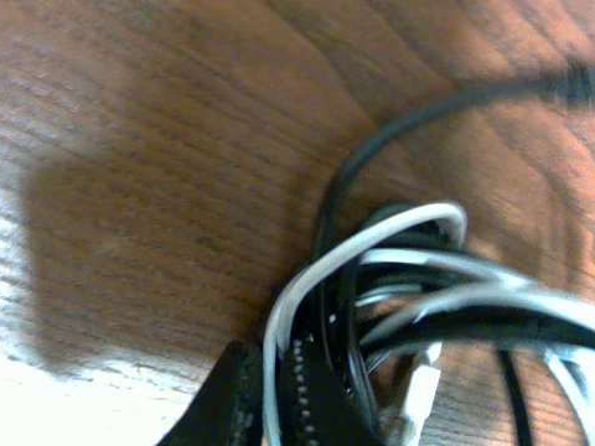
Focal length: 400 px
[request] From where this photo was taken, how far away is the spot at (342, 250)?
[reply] 9.6cm.
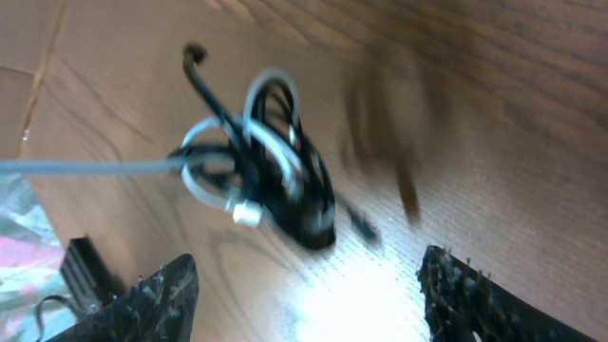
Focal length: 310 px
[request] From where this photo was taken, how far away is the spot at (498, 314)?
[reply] 6.3cm.
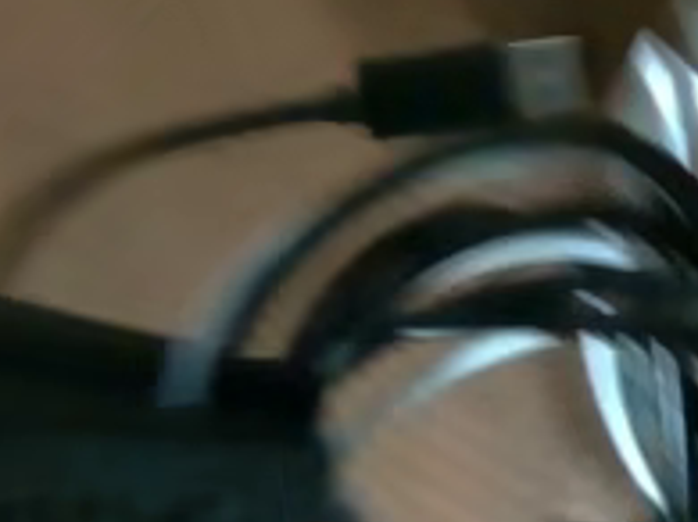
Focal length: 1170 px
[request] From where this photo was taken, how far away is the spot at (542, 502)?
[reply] 23.7cm.
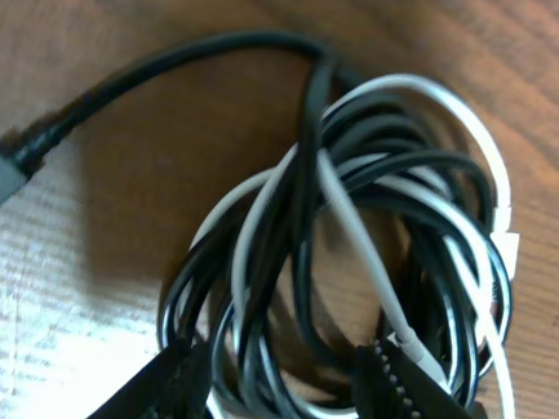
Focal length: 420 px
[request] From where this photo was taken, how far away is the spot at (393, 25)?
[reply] 11.6cm.
